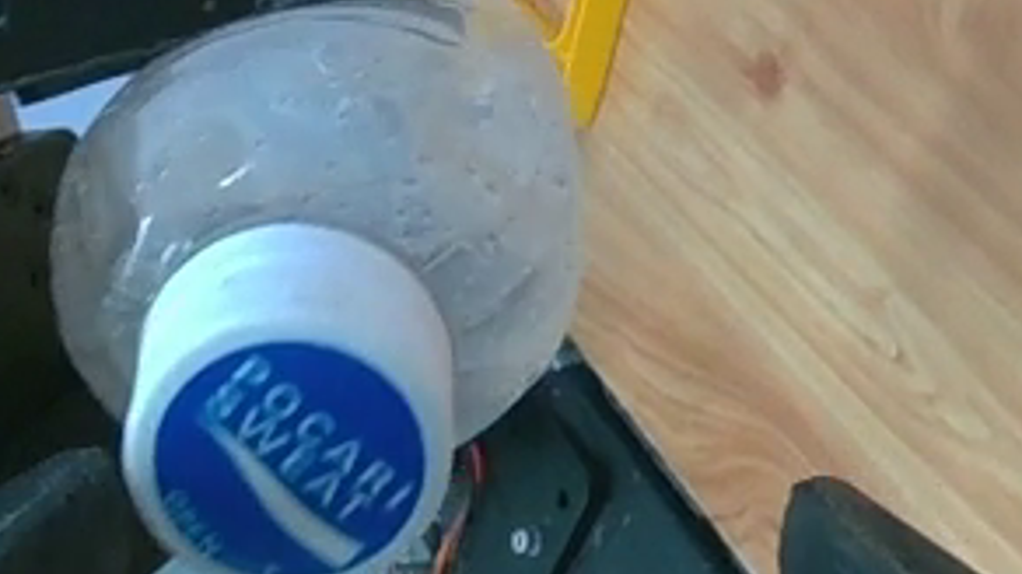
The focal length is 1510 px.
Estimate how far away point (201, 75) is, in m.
0.179
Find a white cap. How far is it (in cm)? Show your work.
Position in the image: (288, 393)
Edges: (138, 380), (448, 434)
Span in pixels = sqrt((448 - 138)^2 + (434 - 380)^2) = 315 px
Physical span: about 2.8 cm
Distance from the camera = focal length * physical span / span in pixels = 1510 * 2.8 / 315 = 13.4 cm
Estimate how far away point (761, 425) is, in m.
0.430
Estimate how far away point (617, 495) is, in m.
0.482
